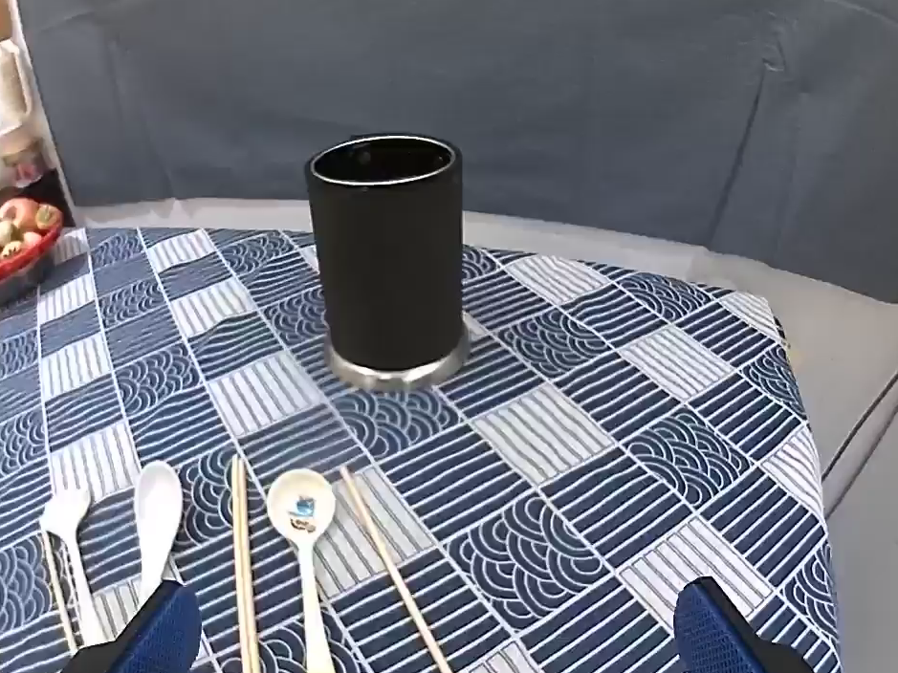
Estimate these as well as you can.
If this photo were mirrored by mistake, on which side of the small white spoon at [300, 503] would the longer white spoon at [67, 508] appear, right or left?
Right.
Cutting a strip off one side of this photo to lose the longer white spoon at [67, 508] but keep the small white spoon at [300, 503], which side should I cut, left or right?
Left.
